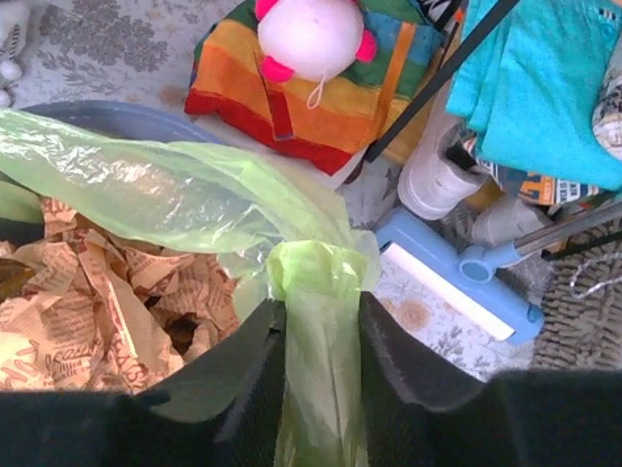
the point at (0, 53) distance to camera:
58.2 cm
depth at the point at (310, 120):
61.1 cm
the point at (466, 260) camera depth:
58.8 cm
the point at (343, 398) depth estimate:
12.7 cm
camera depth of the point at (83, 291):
32.0 cm
